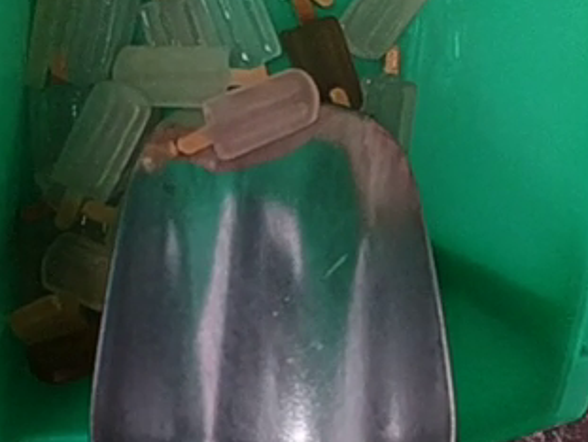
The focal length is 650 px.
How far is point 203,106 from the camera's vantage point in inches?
5.82

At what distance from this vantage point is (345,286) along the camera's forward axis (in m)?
0.12

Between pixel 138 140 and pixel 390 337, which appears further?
pixel 138 140

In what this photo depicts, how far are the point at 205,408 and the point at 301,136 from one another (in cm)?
6.7

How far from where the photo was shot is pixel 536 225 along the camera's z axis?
12.7 centimetres

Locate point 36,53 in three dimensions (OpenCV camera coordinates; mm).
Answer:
(-57, -39, 135)

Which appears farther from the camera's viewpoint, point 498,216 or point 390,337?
point 498,216

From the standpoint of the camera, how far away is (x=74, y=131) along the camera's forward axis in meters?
0.14

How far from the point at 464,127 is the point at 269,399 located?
8.2cm

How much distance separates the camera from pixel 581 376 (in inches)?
4.76

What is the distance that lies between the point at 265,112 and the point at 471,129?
0.05m

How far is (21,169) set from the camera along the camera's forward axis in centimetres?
13.3

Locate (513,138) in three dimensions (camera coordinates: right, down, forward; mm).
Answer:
(47, -18, 133)

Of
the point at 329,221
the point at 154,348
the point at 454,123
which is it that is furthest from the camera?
the point at 454,123

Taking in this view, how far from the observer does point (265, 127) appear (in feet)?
0.47

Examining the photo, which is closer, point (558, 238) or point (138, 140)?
point (558, 238)

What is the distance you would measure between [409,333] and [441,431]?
0.02 meters

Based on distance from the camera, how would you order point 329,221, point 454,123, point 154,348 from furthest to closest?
point 454,123 → point 329,221 → point 154,348

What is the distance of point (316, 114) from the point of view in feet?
0.49

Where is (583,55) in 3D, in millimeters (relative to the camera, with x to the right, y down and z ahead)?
(54, -32, 111)

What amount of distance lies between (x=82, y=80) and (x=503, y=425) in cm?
11.9

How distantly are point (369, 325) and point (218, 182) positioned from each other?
0.138ft

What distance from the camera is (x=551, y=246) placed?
0.399 feet
